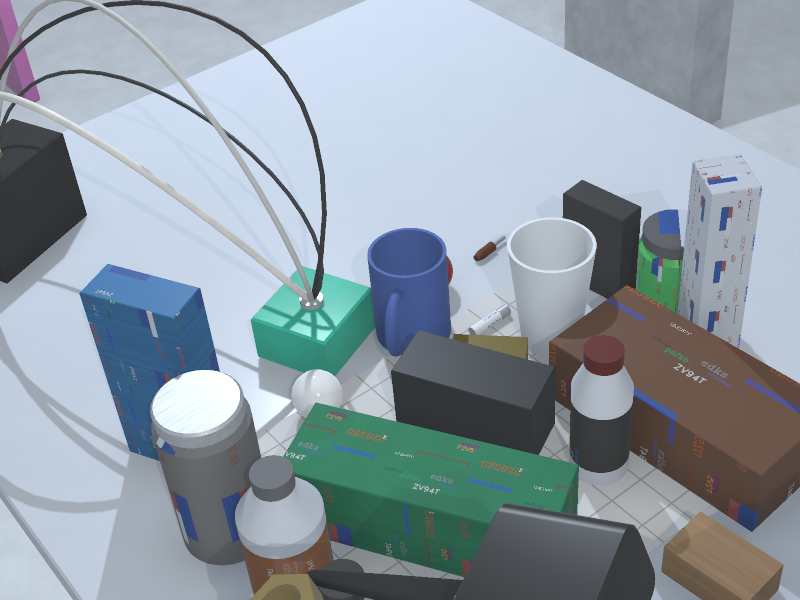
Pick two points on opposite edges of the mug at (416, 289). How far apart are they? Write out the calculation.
True span ≈ 6.6 cm
Edge pixels: (372, 295), (448, 286)
Apparent span = √((448 − 372)² + (295 − 286)²) = 77 px
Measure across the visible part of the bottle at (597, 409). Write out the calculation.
True span ≈ 4.5 cm
Edge pixels: (570, 408), (631, 411)
Apparent span = √((631 − 570)² + (411 − 408)²) = 61 px
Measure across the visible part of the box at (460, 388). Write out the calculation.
True span ≈ 13.6 cm
Edge pixels: (391, 371), (554, 412)
Apparent span = √((554 − 391)² + (412 − 371)²) = 168 px
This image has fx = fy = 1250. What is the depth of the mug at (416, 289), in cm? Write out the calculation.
Depth = focal length × true span / apparent span = 1250 × 6.6 / 77 = 107.1 cm
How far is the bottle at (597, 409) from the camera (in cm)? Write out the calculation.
Depth = focal length × true span / apparent span = 1250 × 4.5 / 61 = 92.2 cm
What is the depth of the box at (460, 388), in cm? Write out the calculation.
Depth = focal length × true span / apparent span = 1250 × 13.6 / 168 = 101.2 cm
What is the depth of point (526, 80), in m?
1.44
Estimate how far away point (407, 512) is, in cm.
89.5
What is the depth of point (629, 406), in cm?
93.3
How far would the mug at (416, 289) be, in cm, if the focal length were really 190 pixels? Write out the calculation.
Depth = focal length × true span / apparent span = 190 × 6.6 / 77 = 16.3 cm
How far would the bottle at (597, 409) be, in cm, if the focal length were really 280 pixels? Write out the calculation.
Depth = focal length × true span / apparent span = 280 × 4.5 / 61 = 20.7 cm
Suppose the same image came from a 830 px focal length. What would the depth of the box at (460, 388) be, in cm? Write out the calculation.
Depth = focal length × true span / apparent span = 830 × 13.6 / 168 = 67.2 cm
